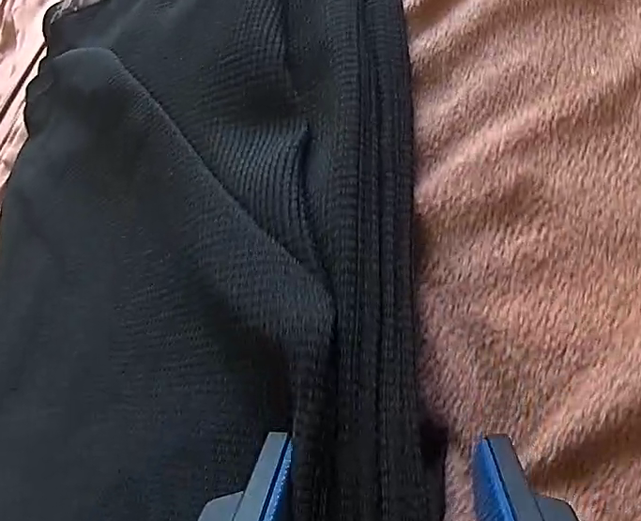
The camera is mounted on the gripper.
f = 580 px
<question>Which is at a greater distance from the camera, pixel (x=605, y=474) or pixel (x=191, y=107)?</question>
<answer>pixel (x=191, y=107)</answer>
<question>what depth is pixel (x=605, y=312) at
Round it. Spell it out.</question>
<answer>twelve centimetres</answer>
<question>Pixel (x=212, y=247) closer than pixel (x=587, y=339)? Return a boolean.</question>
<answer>false</answer>
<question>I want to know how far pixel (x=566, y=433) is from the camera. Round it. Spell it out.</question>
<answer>twelve centimetres</answer>
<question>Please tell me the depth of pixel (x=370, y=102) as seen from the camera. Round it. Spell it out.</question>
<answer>nineteen centimetres</answer>
